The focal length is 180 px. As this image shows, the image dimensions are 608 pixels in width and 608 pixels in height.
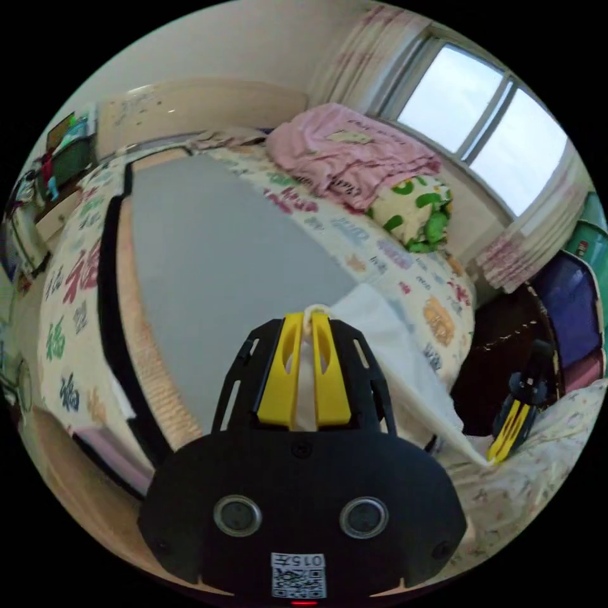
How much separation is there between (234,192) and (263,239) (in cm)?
29.4

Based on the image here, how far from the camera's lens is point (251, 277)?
1.132 ft

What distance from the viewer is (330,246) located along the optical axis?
0.489 metres

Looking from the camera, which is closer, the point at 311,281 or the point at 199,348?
the point at 199,348

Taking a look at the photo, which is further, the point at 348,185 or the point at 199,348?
the point at 348,185

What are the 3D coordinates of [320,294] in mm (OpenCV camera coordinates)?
(33, -32, 379)

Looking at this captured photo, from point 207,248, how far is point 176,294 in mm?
127

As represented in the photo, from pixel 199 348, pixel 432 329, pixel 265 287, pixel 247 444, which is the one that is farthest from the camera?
pixel 432 329

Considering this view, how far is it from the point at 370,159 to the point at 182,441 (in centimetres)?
105.8

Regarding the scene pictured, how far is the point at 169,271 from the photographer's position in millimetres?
291

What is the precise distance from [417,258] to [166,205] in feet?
3.263

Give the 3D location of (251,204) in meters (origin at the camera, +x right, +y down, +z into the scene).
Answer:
(-0.167, -0.325, 0.481)

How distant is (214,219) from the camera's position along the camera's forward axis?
0.402m

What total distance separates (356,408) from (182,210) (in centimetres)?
60.6

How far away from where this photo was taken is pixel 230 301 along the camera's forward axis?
306 millimetres

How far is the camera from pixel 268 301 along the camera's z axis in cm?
33.1

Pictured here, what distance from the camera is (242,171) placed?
24.71 inches

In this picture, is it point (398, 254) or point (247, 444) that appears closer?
point (247, 444)

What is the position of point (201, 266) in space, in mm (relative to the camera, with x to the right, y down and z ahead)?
(-214, -89, 320)

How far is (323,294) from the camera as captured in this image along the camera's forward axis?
38.2 centimetres

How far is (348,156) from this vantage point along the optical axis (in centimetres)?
59.2

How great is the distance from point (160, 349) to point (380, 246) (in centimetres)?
70.4

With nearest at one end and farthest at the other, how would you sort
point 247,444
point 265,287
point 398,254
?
point 247,444 → point 265,287 → point 398,254
